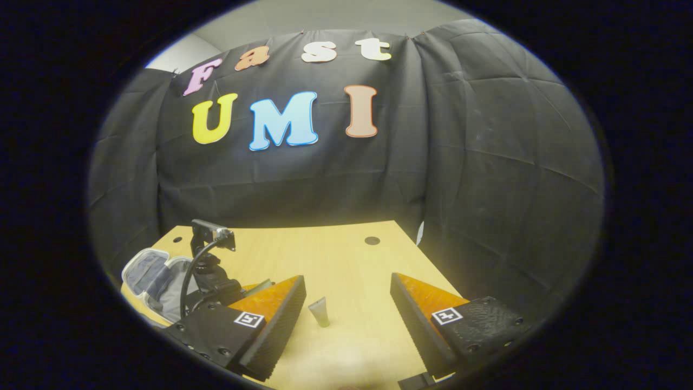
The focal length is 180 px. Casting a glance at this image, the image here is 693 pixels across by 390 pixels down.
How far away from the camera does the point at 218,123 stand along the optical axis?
0.65m

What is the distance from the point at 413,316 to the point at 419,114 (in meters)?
0.87

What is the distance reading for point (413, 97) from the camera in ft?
2.03

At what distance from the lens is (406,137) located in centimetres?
70.9

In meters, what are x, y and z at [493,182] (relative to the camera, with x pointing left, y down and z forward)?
(-0.541, -0.121, 0.461)

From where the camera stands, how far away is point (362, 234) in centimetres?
68.7

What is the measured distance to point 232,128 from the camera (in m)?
0.68

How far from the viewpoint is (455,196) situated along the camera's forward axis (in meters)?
0.63

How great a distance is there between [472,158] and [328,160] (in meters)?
0.61

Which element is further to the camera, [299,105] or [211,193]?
[211,193]

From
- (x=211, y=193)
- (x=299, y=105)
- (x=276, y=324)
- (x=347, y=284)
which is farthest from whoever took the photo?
(x=211, y=193)

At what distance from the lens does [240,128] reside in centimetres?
68.1

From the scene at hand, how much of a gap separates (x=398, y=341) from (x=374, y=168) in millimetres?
753

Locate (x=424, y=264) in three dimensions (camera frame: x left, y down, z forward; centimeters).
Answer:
(-25.2, 18.2, 49.0)

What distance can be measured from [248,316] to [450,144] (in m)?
0.82

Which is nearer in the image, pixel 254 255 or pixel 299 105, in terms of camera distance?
pixel 254 255

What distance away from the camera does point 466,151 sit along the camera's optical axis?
538 millimetres

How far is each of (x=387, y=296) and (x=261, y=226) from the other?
0.73 m

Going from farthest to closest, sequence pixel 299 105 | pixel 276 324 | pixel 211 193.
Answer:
pixel 211 193 > pixel 299 105 > pixel 276 324

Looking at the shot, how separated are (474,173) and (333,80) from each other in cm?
75.5

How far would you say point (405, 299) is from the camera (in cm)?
9.8

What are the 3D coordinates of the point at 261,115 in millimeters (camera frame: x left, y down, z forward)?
(388, -521, 668)

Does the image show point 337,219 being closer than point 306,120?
No
